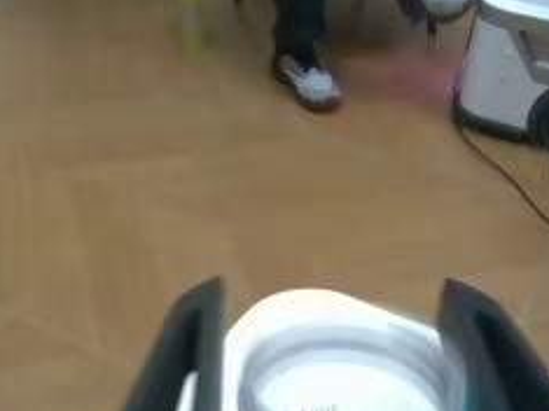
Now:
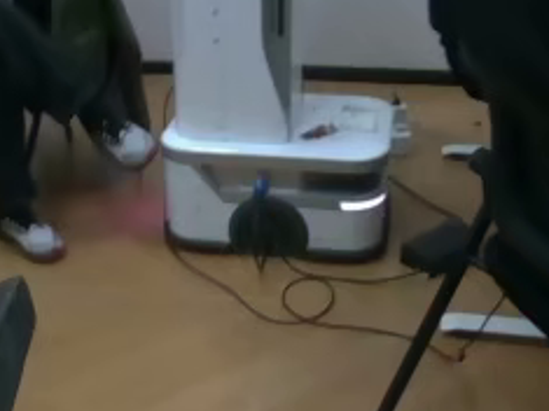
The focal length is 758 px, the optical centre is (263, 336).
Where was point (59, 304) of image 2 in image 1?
[324, 164]
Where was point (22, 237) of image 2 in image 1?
[299, 79]
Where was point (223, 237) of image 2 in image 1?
[520, 121]
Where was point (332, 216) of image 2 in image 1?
out of view
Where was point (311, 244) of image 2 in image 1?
out of view
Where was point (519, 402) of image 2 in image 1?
out of view
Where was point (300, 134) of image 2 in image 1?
out of view
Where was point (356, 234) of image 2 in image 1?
out of view
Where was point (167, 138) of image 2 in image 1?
out of view
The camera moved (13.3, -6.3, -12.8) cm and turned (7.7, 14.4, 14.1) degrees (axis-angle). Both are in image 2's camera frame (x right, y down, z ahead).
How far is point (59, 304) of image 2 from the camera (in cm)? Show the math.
In image 1: (324, 164)
Lens distortion: small
Corrected for the turn = (324, 164) rotated by (-7.7, -14.4, -14.1) degrees = (103, 280)
Disparity in x = 103 - 59 = 44 px
Pixels from centre = 103 - 263 = -160 px
Depth = (focal length · move right - pixels from centre · move ahead) / disparity = (758 · 13.3 - (-160) · (-12.8)) / 44 = (10081.4 - 2048) / 44 = 8033.4 / 44 = 182.6 cm
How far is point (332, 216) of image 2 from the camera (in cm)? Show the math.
In image 1: out of view, so can't triangulate
Estimated depth ≈ 185.4 cm
